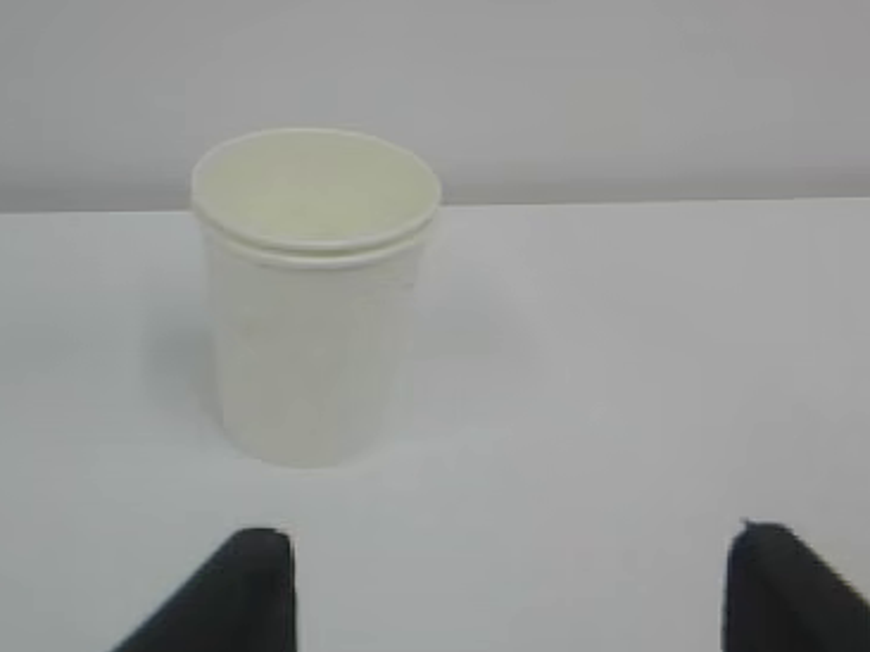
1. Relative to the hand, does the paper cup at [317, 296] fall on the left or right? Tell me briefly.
Easy: left.
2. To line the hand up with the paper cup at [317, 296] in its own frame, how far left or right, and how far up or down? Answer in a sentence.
The gripper should go 50 mm to the left and 38 mm down.
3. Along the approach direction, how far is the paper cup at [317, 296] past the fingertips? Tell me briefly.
Roughly 195 mm.
